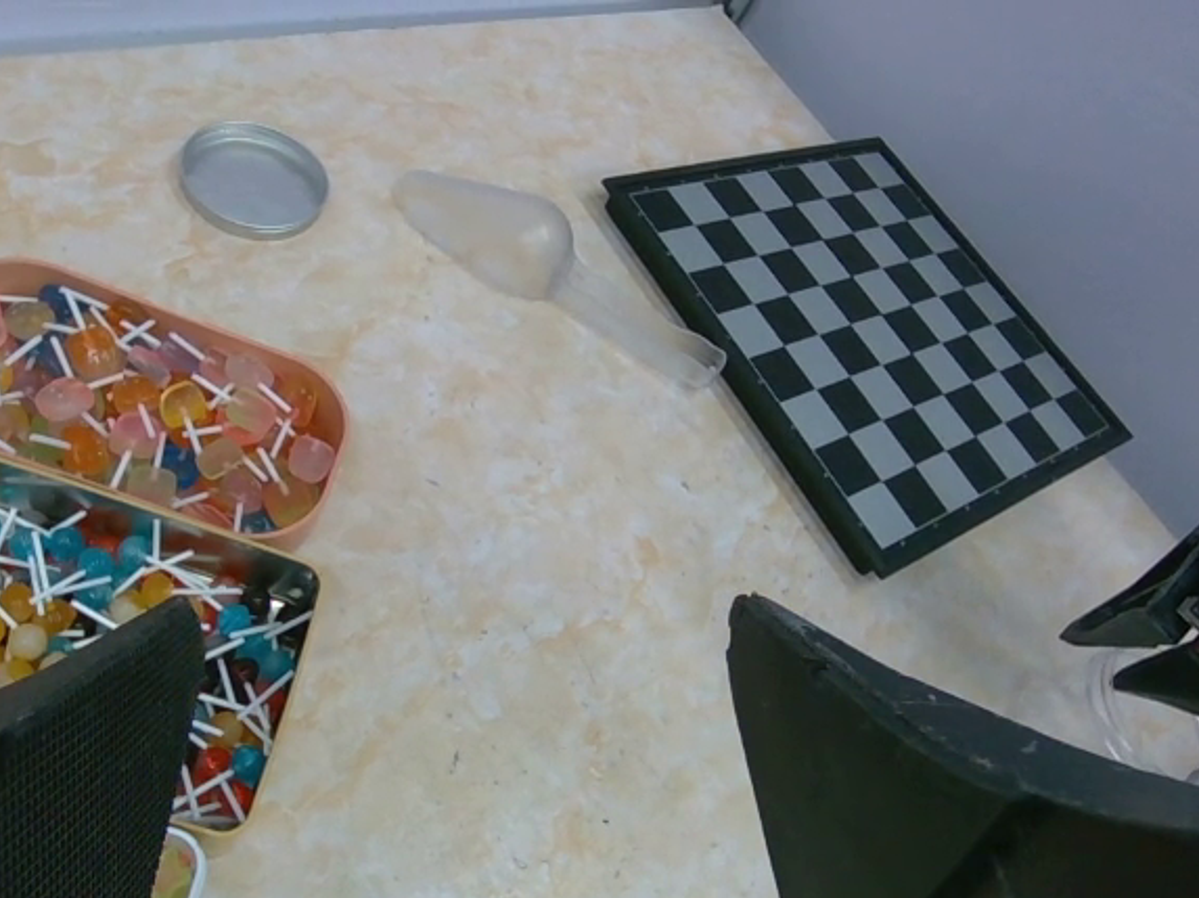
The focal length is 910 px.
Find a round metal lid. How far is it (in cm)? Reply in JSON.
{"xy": [250, 172], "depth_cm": 53.8}
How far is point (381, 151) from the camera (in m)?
0.59
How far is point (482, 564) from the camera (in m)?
0.47
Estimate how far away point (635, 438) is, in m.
0.54
